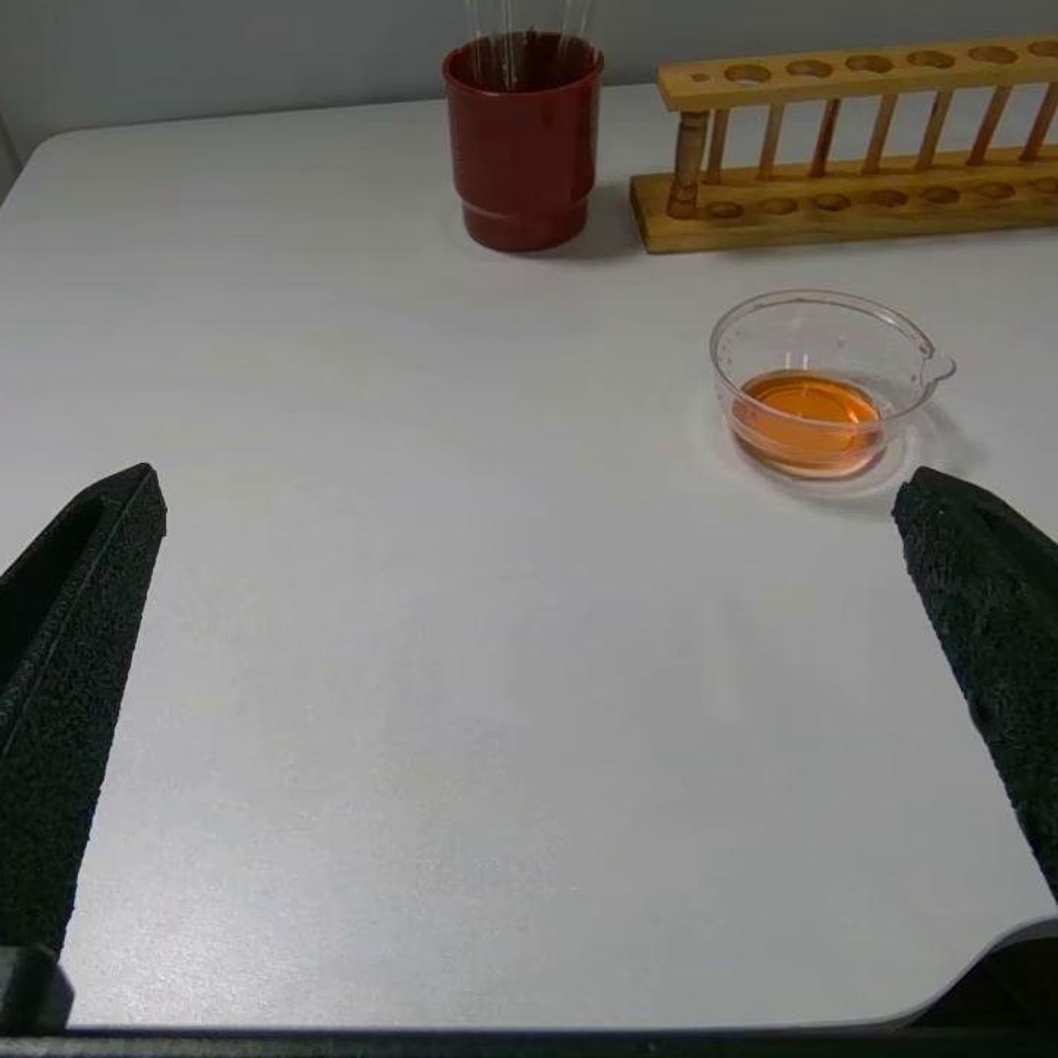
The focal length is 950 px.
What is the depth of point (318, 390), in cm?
44.4
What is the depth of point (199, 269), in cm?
52.2
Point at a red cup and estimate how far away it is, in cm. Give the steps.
Pixel: (525, 130)
Edge pixels: (451, 148), (596, 137)
Apparent span = sqrt((596 - 451)^2 + (148 - 137)^2) = 145 px
Physical span ≈ 7.5 cm
Distance from the camera = focal length * physical span / apparent span = 950 * 7.5 / 145 = 49.1 cm
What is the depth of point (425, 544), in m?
0.376
